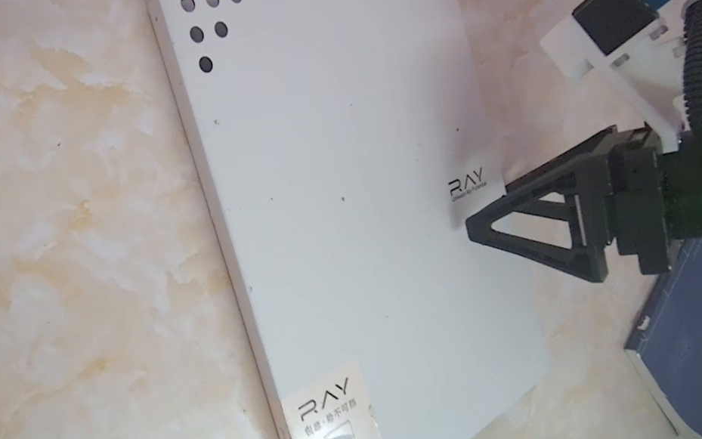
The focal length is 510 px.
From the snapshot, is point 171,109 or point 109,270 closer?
point 109,270

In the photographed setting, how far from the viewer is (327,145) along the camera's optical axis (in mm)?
323

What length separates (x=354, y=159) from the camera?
0.337 m

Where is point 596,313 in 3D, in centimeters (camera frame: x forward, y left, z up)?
(50.9, -20.5, -8.0)

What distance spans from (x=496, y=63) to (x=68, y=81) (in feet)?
1.059

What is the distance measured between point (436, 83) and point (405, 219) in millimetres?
96

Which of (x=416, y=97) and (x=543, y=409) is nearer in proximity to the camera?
(x=416, y=97)

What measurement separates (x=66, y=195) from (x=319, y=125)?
15.5cm

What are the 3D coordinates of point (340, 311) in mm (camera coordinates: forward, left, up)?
(322, 9, -54)

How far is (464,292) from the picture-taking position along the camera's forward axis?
15.57 inches

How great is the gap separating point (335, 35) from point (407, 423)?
9.51 inches

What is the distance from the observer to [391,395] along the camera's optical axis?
345 millimetres

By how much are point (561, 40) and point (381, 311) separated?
0.586 feet

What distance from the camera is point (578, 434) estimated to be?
1.592 ft

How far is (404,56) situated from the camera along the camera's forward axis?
0.372 m

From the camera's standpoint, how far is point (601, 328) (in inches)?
20.15

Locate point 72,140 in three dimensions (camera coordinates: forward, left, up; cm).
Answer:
(23.4, 14.0, 3.8)

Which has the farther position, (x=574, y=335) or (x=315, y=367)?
(x=574, y=335)

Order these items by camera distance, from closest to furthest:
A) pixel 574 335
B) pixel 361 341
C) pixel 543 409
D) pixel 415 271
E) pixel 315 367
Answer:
pixel 315 367, pixel 361 341, pixel 415 271, pixel 543 409, pixel 574 335

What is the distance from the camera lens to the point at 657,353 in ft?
1.790

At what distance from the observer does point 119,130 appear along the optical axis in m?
0.250

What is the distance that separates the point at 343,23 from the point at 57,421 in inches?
10.90

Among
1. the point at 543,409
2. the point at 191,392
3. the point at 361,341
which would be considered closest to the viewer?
the point at 191,392
